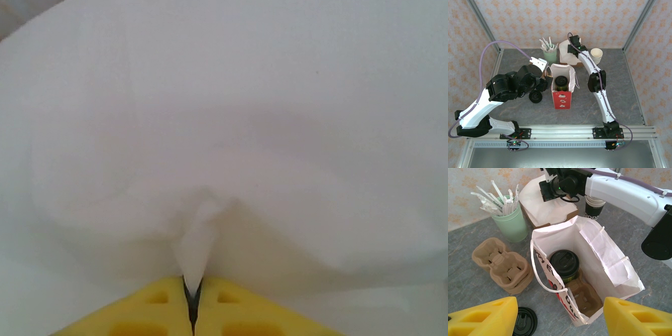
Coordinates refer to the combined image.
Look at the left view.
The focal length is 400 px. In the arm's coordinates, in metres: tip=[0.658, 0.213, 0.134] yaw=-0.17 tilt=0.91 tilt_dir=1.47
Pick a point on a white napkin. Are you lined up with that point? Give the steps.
White napkin: pixel (201, 112)
Where the gripper would land if lowered vertically: (199, 299)
Offset right in the image ≈ 0.002 m
Offset up in the image ≈ 0.050 m
Image right, in the arm's axes = (cos(yaw), sin(yaw)) = (cos(-0.17), sin(-0.17)) = (0.986, -0.169)
Image up, in the arm's axes = (-sin(yaw), cos(yaw)) = (0.169, 0.986)
Move = offset right · image right + offset up · image up = 0.002 · (0.986, -0.169) + 0.050 · (0.169, 0.986) = (0.010, 0.049) m
Goal = tip + move = (0.658, 0.213) + (0.010, 0.049) = (0.668, 0.262) m
Distance to move = √(0.010² + 0.049²) = 0.050 m
Lined up (within 0.02 m)? 0.050 ≥ 0.02, so no
